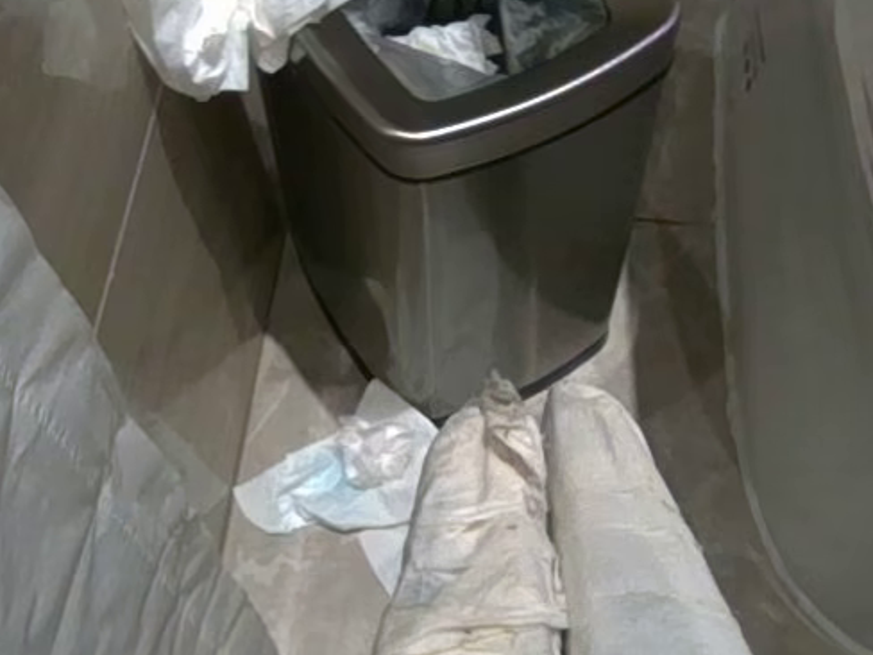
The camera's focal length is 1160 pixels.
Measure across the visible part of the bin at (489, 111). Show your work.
Actual size ≈ 22.6 cm
Opposite edges: (255, 132), (658, 96)
Apparent size = √((658 − 255)² + (132 − 96)²) = 405 px
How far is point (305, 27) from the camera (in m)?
0.572
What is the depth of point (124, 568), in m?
0.314
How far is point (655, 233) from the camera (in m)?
0.910
